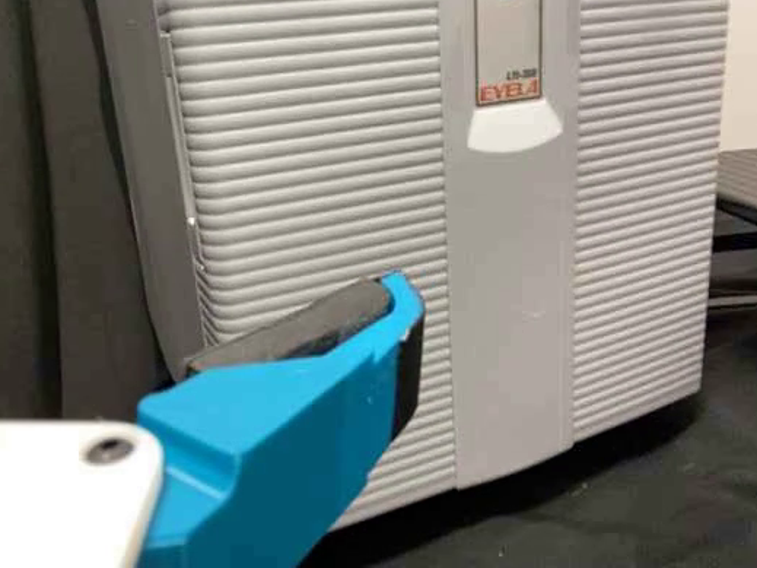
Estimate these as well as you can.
### The pale lip at x=517, y=129: how wide?
approx. 2.2 centimeters

### what depth is the pale lip at x=517, y=129 at
approx. 30.8 centimeters

